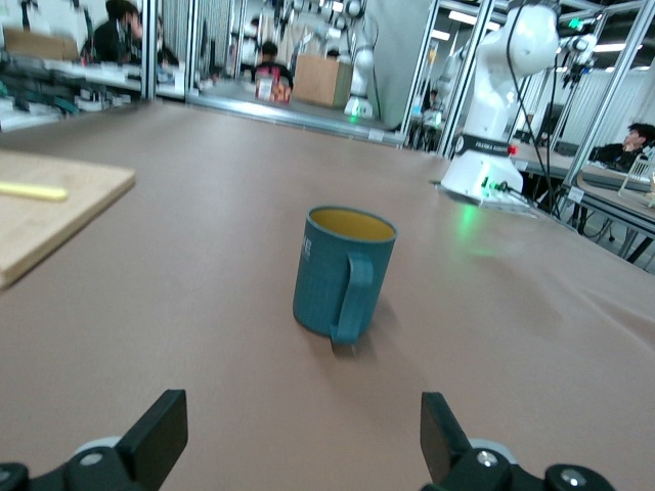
tool-frame planar gripper move to the cup:
Right by 2.0cm / up by 3.2cm.
fingertip plane to the cup:
15.2cm.
